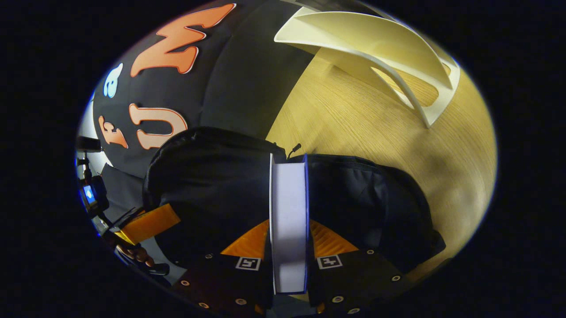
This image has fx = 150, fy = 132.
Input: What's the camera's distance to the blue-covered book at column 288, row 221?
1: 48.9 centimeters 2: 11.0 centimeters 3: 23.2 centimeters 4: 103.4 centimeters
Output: 2
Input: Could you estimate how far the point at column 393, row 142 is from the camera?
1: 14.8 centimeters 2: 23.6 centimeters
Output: 1
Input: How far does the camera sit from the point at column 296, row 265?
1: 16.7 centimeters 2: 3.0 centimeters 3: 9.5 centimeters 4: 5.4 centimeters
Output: 3
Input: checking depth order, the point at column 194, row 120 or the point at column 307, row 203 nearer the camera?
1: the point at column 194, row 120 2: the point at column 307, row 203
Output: 2
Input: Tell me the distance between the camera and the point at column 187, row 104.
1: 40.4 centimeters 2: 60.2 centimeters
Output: 1
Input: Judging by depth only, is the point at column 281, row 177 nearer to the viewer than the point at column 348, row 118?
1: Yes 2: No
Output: 1
